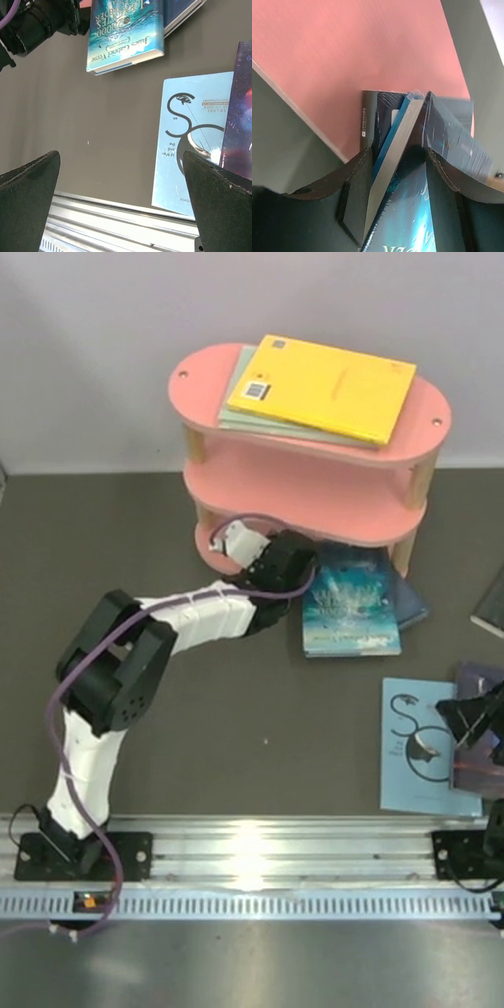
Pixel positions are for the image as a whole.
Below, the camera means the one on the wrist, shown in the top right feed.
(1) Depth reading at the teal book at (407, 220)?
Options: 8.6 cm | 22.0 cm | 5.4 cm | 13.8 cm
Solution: 13.8 cm
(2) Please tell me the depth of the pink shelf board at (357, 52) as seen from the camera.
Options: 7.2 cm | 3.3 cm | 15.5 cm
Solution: 15.5 cm
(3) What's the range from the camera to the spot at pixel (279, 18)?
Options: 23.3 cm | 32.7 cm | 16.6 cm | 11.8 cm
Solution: 11.8 cm
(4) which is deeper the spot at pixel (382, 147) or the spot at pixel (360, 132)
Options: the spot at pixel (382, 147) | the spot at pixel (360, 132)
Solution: the spot at pixel (360, 132)
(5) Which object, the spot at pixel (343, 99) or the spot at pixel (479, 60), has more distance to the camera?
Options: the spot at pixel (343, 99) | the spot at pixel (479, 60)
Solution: the spot at pixel (479, 60)
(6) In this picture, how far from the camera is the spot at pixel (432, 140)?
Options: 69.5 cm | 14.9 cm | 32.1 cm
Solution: 14.9 cm
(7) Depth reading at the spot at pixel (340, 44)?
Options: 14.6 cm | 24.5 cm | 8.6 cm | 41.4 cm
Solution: 14.6 cm
